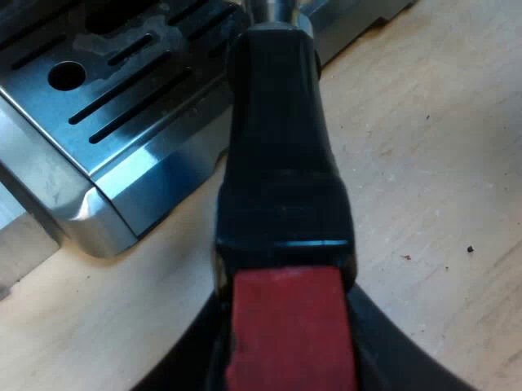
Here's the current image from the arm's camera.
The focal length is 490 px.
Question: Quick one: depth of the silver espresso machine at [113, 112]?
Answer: 252 mm

